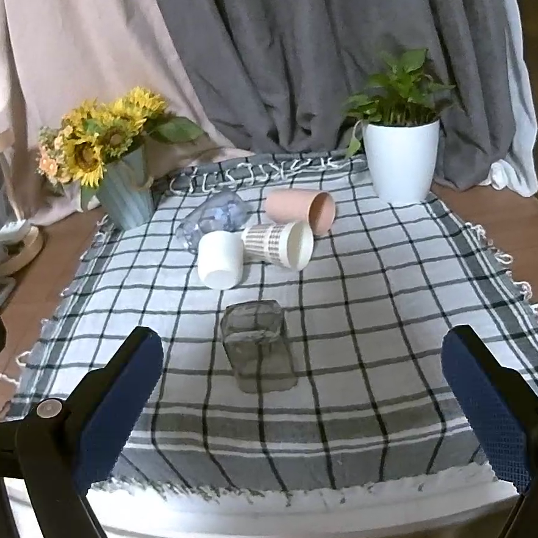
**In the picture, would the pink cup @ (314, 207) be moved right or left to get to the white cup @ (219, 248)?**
left

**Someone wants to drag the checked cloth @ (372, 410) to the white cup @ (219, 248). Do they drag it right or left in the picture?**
left

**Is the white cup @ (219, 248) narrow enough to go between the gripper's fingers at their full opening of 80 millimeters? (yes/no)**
yes

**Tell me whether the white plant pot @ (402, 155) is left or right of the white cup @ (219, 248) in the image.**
right

